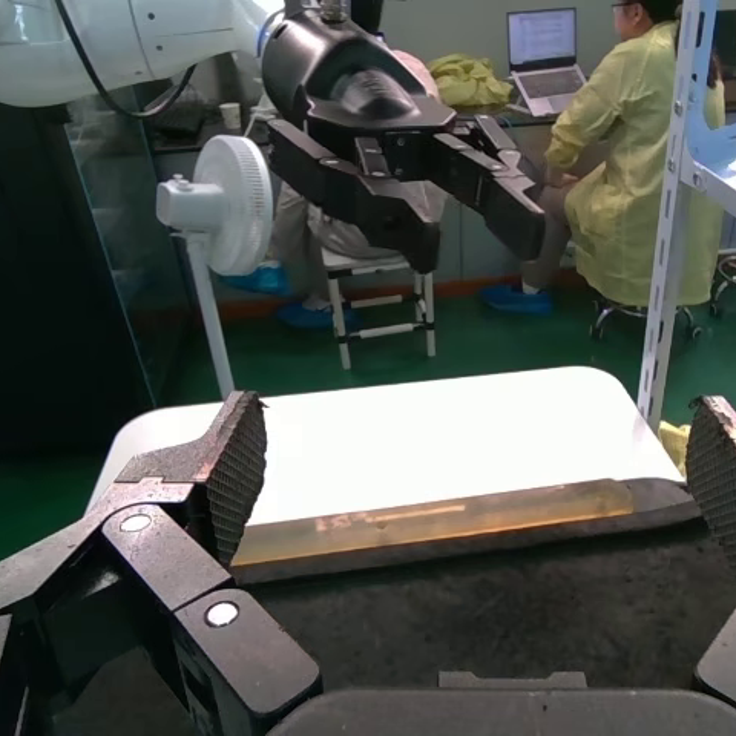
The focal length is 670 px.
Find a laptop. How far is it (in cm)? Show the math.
Position in the image: (529, 57)
Edge pixels: (511, 66), (575, 58)
Apparent size = sqrt((575 - 511)^2 + (66 - 58)^2) = 64 px
Actual size: about 25.0 cm
Depth = focal length * actual size / apparent size = 670 * 25.0 / 64 = 261.7 cm
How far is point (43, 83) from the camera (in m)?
0.52
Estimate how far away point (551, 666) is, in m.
0.47
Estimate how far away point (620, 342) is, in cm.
250.5
